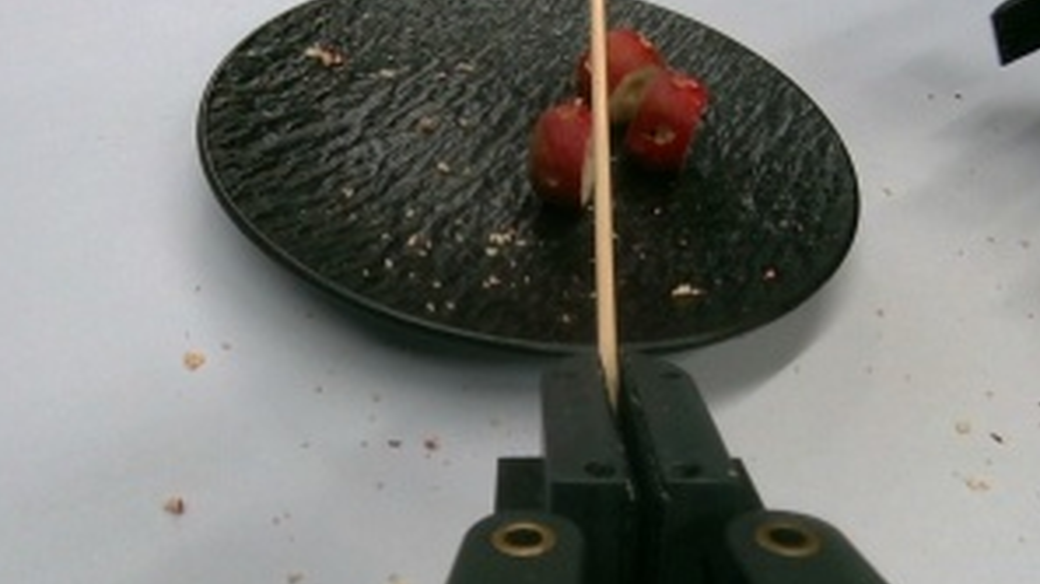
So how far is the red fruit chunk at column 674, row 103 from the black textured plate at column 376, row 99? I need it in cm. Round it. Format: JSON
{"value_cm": 10}
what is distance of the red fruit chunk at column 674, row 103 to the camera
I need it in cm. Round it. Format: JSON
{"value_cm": 24}
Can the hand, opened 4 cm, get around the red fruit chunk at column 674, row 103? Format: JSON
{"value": true}
